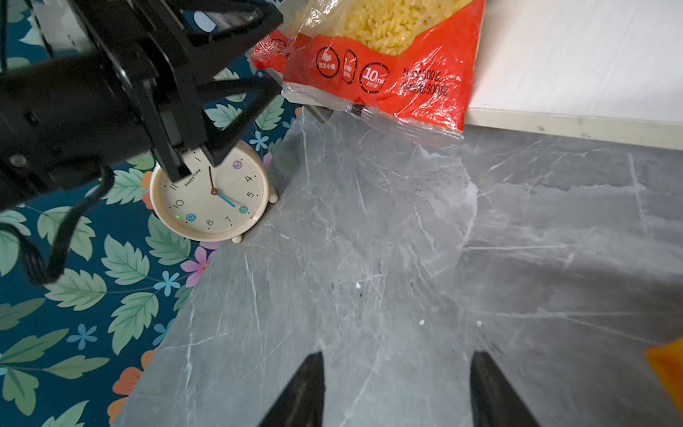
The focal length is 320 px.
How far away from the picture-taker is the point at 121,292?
516 mm

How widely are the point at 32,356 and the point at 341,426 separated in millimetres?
443

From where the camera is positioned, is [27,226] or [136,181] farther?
[136,181]

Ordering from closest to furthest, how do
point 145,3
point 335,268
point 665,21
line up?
point 665,21 → point 145,3 → point 335,268

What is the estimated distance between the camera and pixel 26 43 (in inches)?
17.10

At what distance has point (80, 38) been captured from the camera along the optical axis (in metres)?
0.189

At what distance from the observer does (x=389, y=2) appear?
228 mm

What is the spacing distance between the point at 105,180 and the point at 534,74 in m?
0.237

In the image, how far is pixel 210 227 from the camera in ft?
1.451

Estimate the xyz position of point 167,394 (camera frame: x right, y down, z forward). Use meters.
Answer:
(-0.177, 0.175, 0.391)

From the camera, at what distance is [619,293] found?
0.464ft

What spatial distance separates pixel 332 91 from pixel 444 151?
10.7 centimetres

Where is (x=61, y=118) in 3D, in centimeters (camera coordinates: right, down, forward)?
(-12.8, -4.3, 17.1)

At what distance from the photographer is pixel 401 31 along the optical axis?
8.14 inches

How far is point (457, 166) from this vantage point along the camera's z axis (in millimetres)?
252

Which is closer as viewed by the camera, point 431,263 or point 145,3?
point 145,3

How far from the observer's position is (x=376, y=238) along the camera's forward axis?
0.280 metres

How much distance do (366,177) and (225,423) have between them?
23.4 cm

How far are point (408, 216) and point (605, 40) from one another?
171 mm

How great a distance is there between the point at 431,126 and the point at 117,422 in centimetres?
47.7

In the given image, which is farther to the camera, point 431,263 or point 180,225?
point 180,225

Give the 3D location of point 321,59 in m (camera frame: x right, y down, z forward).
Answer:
(-0.014, -0.117, 0.256)

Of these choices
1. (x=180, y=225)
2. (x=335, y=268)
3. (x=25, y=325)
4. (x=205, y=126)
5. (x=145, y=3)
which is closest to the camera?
(x=145, y=3)
